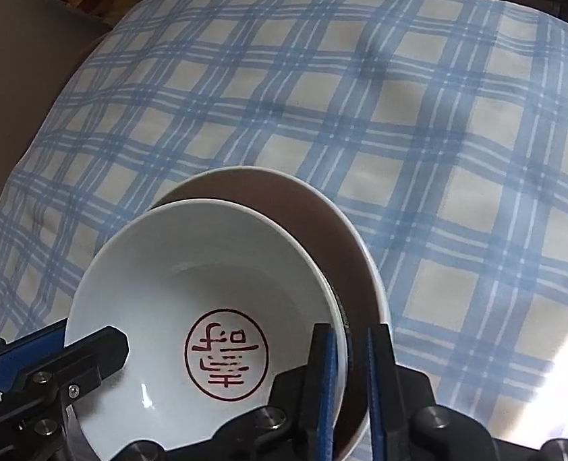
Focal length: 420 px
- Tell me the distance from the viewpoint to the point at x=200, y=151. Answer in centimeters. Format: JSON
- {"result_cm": 27}
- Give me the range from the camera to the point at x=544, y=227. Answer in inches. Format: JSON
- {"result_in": 7}
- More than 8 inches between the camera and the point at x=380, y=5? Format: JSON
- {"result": true}
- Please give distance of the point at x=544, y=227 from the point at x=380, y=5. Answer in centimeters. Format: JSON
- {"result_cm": 20}
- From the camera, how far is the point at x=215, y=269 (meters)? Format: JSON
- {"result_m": 0.16}
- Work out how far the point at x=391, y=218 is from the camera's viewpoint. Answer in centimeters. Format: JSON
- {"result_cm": 21}
